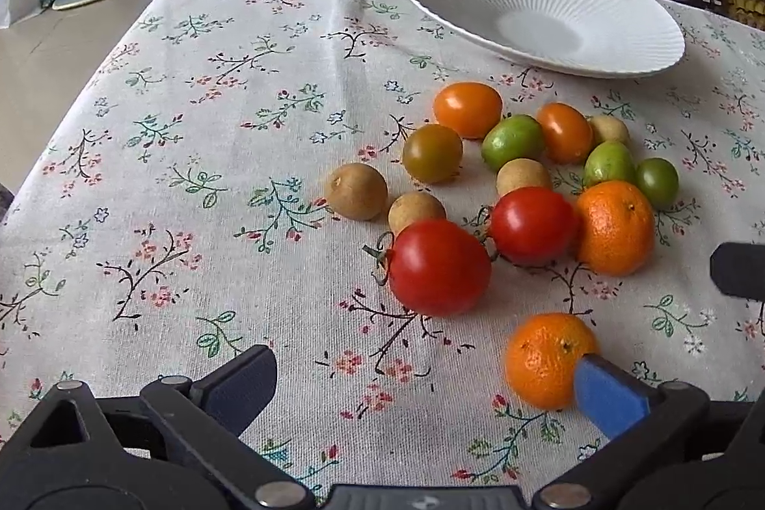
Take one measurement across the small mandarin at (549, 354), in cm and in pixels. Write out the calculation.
True span: about 3.5 cm
Opposite edges: (526, 402), (569, 314)
Apparent span = sqrt((569 - 526)^2 + (402 - 314)^2) = 98 px
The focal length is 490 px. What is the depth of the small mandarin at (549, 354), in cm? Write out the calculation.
Distance from the camera = focal length * true span / apparent span = 490 * 3.5 / 98 = 17.5 cm
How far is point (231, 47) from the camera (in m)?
0.302
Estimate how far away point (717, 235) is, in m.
0.240
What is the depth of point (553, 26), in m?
0.341
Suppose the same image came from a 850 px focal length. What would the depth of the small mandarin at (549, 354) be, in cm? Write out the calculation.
Distance from the camera = focal length * true span / apparent span = 850 * 3.5 / 98 = 30.4 cm
